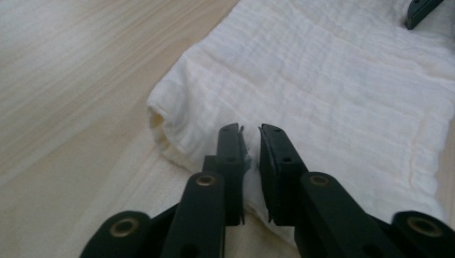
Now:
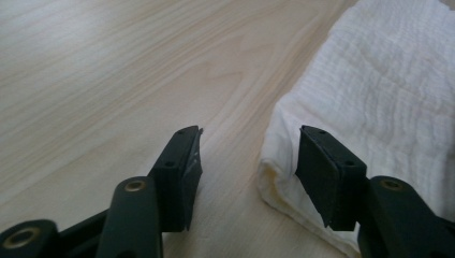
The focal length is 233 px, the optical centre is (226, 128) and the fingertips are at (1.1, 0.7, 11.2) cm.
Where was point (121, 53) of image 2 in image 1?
[96, 36]
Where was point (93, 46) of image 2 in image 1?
[66, 33]
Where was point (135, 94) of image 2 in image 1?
[114, 77]
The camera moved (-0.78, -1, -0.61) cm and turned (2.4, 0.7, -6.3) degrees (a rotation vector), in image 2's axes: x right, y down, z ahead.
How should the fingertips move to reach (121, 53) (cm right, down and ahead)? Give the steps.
Same point in image 1: (96, 36)
Lens distortion: small
With the camera's turn undone = (96, 36) rotated by (-2.4, -0.7, 6.3) degrees = (105, 33)
Shift in y = 33 - 53 = -20 px
Pixels from centre = 33 - 128 = -95 px
Depth = (focal length × move down - pixels from centre × move ahead) / shift = (233 × (-1) - (-95) × (-0.61)) / (-20) = (-233 - 57.95) / (-20) = -290.95 / (-20) = 14.5 cm
Right of the camera = (x - centre x) × depth / focal length = (121 - 226) × 14.5 / 233 = -6.5 cm
Down from the camera = (y - centre y) × depth / focal length = (53 - 128) × 14.5 / 233 = -4.7 cm
From the fingertips = (right, down, depth) - fingertips = (-6.5, -4.7, 14.5) - (1.1, 0.7, 11.2) = (-7.6, -5.4, 3.3) cm
Between the fingers? no
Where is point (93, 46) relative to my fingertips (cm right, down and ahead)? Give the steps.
Same point in image 1: (66, 33)
Lens distortion: small
With the camera's turn undone = (66, 33) rotated by (-2.4, -0.7, 6.3) degrees = (75, 27)
Shift in y = 27 - 46 = -19 px
Pixels from centre = 27 - 128 = -101 px
Depth = (focal length × move down - pixels from centre × move ahead) / shift = (233 × (-1) - (-101) × (-0.61)) / (-19) = (-233 - 61.61) / (-19) = -294.61 / (-19) = 15.5 cm
Right of the camera = (x - centre x) × depth / focal length = (93 - 226) × 15.5 / 233 = -8.8 cm
Down from the camera = (y - centre y) × depth / focal length = (46 - 128) × 15.5 / 233 = -5.5 cm
From the fingertips = (right, down, depth) - fingertips = (-8.8, -5.5, 15.5) - (1.1, 0.7, 11.2) = (-9.9, -6.2, 4.3) cm
Between the fingers? no
